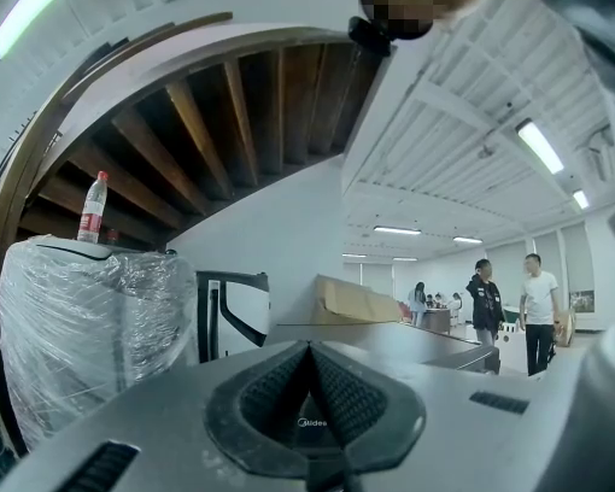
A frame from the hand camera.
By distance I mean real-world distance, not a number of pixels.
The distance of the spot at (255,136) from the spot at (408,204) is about 293 centimeters.
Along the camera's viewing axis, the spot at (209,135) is 96 centimeters out.
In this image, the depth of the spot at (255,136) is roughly 121 centimeters.
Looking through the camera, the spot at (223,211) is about 160 centimeters away.
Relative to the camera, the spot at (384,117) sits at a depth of 127 centimeters.
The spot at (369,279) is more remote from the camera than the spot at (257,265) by 352 centimeters.
